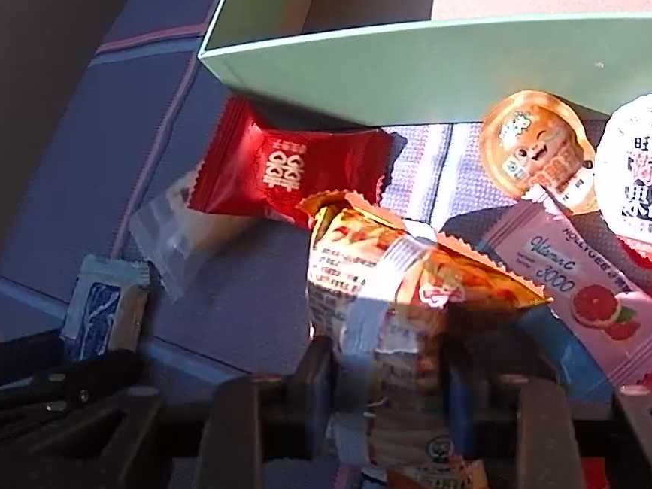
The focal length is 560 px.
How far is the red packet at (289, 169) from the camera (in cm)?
23.0
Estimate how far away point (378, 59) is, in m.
0.19
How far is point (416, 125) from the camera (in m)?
0.23
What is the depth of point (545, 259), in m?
0.18
